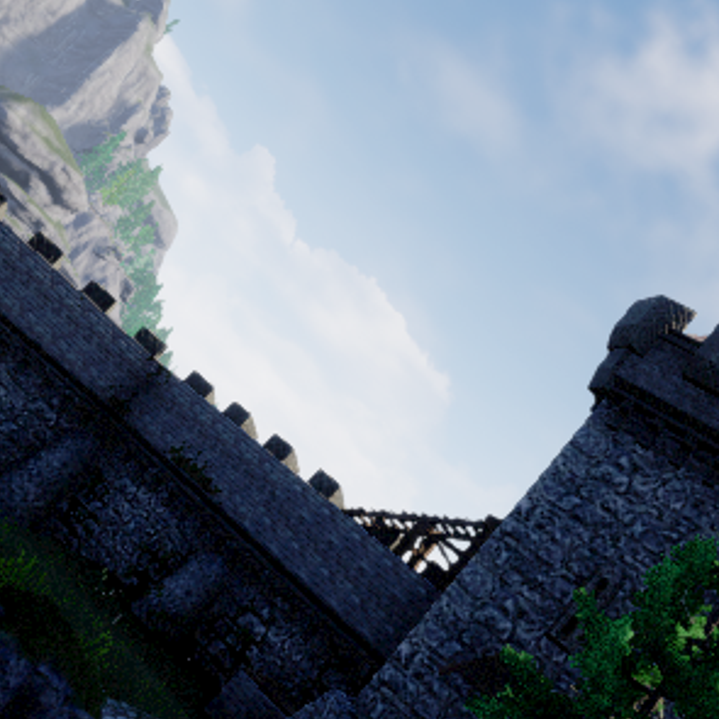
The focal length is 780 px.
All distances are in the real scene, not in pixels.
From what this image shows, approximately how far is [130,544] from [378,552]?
31.8 feet

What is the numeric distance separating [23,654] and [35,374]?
74.5 feet

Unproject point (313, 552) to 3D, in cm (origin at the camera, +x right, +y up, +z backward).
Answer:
(-136, -642, -2550)

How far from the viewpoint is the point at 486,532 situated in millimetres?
24760

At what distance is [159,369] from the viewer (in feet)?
107

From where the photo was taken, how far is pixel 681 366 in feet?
67.6

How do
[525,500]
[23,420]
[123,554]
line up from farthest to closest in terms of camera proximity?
[23,420]
[123,554]
[525,500]

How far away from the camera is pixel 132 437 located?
31.2m

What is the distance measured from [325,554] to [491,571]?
23.5 feet

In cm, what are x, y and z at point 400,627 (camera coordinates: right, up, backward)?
(136, -820, -2298)

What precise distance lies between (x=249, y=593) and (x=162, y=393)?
9436mm

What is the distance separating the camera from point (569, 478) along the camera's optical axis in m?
20.5

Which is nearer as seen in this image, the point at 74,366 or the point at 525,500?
the point at 525,500

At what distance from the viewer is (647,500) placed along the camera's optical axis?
1934cm

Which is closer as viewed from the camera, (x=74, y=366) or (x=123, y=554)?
(x=123, y=554)

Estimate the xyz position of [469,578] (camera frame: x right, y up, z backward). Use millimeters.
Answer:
(2973, -5848, -19889)

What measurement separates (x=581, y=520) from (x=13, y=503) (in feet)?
68.3

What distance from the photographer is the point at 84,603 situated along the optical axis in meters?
22.4

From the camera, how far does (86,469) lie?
31580 mm

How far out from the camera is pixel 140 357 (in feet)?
106

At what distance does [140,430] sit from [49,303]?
5909 mm

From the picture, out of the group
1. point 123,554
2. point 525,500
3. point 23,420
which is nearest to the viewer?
point 525,500
